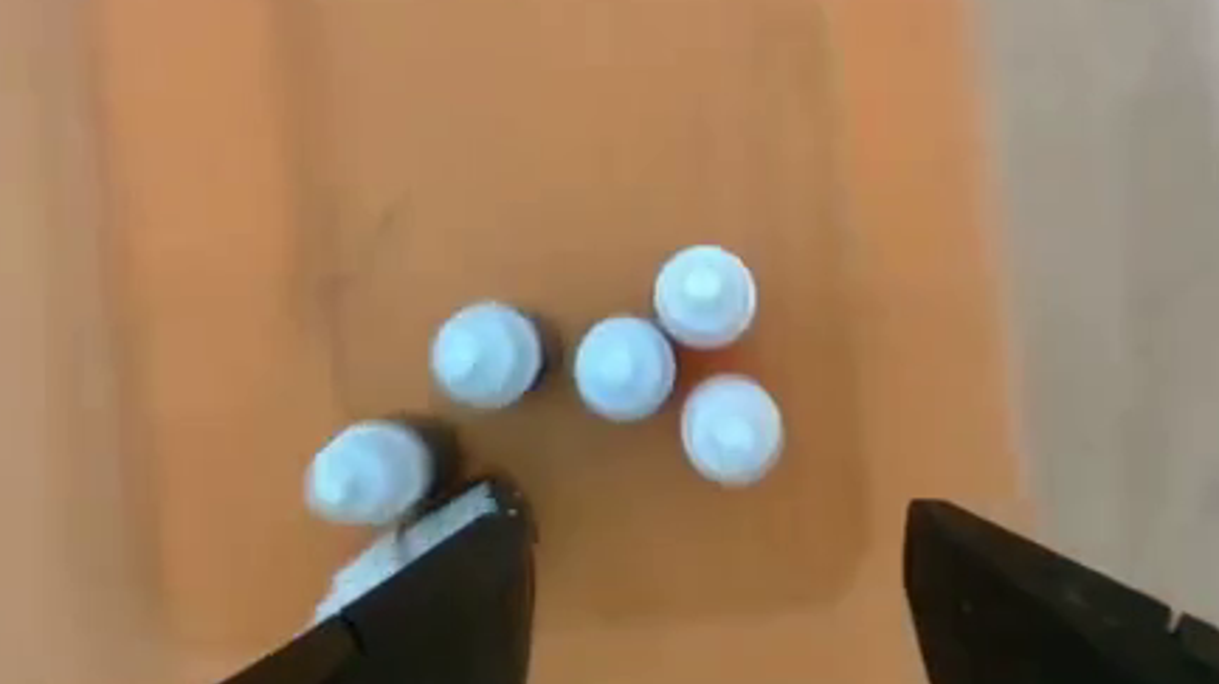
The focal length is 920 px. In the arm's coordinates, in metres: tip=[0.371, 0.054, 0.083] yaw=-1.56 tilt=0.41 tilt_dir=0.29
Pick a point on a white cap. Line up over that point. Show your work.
White cap: at (727, 415)
Going straight down, the gripper lands at: (730, 488)
Gap right in the image ≈ -0.001 m
Gap up in the image ≈ 0.014 m
Image right, in the arm's axes = (cos(yaw), sin(yaw)) = (cos(-1.56), sin(-1.56)) = (0.011, -1.000)
Image up, in the arm's axes = (-sin(yaw), cos(yaw)) = (1.000, 0.011)
Move = gap right × image right + gap up × image up = -0.001 × (0.011, -1.000) + 0.014 × (1.000, 0.011) = (0.014, 0.001) m
Target = tip + move = (0.371, 0.054) + (0.014, 0.001) = (0.385, 0.055) m
Distance to move = √(0.014² + 0.001²) = 0.014 m
Already lined up (within 0.02 m)? 0.014 < 0.02, so yes
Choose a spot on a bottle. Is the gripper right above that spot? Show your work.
Bottle: at (702, 280)
Going straight down, the gripper lands at: (730, 488)
Gap right in the image ≈ -0.005 m
Gap up in the image ≈ 0.039 m
Image right, in the arm's axes = (cos(yaw), sin(yaw)) = (cos(-1.56), sin(-1.56)) = (0.011, -1.000)
Image up, in the arm's axes = (-sin(yaw), cos(yaw)) = (1.000, 0.011)
Move = gap right × image right + gap up × image up = -0.005 × (0.011, -1.000) + 0.039 × (1.000, 0.011) = (0.039, 0.005) m
Target = tip + move = (0.371, 0.054) + (0.039, 0.005) = (0.410, 0.059) m
Distance to move = √(0.039² + 0.005²) = 0.039 m
Lined up (within 0.02 m)? 0.039 ≥ 0.02, so no
